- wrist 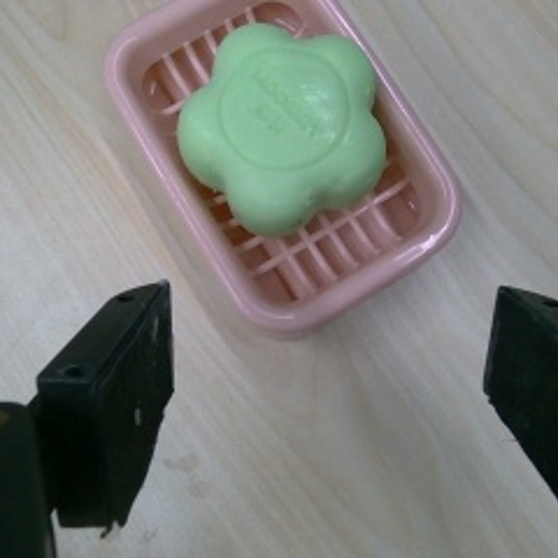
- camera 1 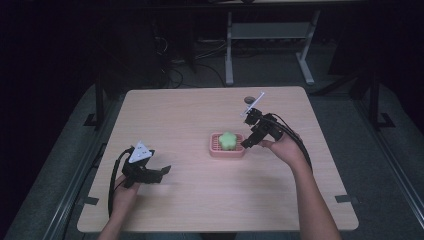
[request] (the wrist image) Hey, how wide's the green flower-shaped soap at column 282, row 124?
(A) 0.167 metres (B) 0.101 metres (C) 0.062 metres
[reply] C
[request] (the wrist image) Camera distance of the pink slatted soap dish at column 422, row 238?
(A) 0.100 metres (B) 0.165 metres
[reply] B
